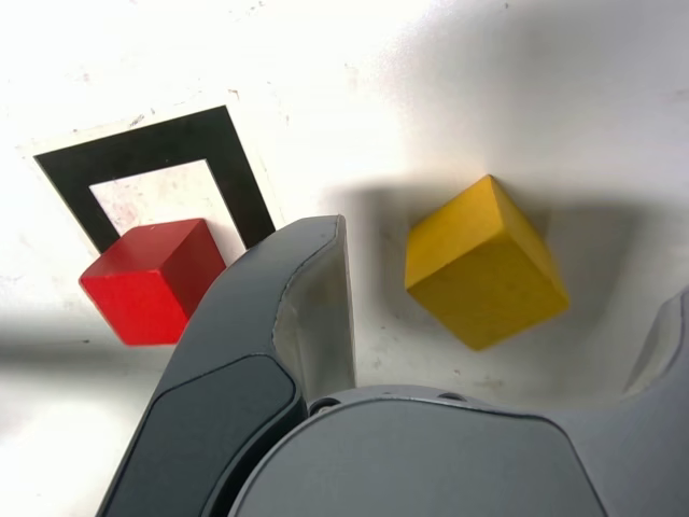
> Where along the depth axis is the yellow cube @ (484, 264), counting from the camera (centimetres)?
The yellow cube @ (484, 264) sits 13.6 cm from the camera.
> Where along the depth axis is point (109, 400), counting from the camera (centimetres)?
Point (109, 400) sits 29.3 cm from the camera.
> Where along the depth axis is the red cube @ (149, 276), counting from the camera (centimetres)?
The red cube @ (149, 276) sits 16.1 cm from the camera.
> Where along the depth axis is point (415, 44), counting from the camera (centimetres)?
Point (415, 44) sits 13.8 cm from the camera.
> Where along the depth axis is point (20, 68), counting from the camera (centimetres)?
Point (20, 68) sits 16.3 cm from the camera.
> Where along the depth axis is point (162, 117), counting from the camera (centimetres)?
Point (162, 117) sits 16.6 cm from the camera.
